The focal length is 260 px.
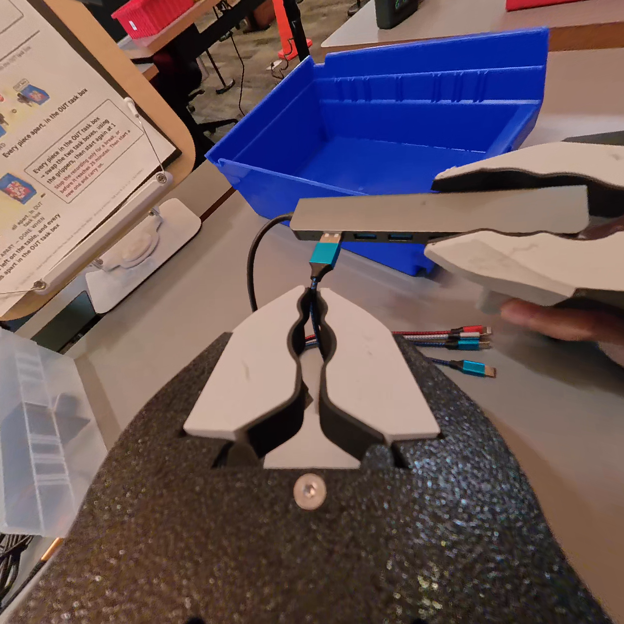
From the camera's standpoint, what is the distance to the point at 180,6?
3.990 ft

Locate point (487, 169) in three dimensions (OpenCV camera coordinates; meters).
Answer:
(0.081, -0.066, 0.121)

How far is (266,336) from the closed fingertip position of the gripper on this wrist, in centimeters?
5.6

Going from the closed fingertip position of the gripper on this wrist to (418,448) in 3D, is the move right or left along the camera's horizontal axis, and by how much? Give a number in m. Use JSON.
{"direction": "right", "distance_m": 0.025}

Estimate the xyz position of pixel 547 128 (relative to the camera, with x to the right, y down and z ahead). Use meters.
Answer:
(0.263, -0.205, 0.292)

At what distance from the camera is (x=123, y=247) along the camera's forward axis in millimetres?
491

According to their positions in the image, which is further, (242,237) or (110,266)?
(110,266)

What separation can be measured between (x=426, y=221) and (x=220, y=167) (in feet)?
0.96

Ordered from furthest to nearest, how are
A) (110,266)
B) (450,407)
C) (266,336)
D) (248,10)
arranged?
1. (248,10)
2. (110,266)
3. (266,336)
4. (450,407)

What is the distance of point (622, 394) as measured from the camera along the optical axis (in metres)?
0.17

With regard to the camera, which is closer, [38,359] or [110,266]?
[38,359]

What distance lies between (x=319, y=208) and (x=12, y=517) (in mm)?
283

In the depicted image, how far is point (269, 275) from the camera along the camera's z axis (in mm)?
335

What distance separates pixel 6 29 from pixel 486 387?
56.4cm

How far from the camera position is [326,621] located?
36 millimetres

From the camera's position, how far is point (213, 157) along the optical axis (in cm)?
32.7

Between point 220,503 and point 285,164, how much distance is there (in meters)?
0.44

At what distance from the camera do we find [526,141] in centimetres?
29.4

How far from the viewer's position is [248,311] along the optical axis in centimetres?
31.8

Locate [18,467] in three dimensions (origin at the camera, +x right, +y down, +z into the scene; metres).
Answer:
(-0.227, 0.121, 0.203)

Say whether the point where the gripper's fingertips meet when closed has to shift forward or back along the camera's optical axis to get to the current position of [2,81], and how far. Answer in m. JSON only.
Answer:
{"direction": "forward", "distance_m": 0.127}

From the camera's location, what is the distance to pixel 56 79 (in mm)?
287

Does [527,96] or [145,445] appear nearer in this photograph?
[145,445]

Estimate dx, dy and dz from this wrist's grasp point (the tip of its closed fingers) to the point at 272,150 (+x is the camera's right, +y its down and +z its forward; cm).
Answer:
(-5.7, -22.2, 23.3)

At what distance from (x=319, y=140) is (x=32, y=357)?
499mm

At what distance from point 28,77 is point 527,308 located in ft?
1.63

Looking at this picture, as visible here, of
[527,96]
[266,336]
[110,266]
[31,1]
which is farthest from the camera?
[110,266]
